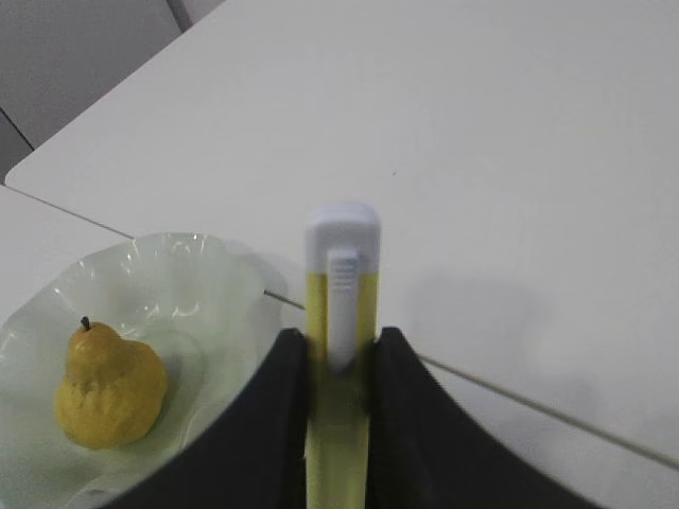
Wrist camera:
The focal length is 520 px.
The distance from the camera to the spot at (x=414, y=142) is 54cm.
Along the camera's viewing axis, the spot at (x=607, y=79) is 53cm out.
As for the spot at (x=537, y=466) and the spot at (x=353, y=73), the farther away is the spot at (x=353, y=73).
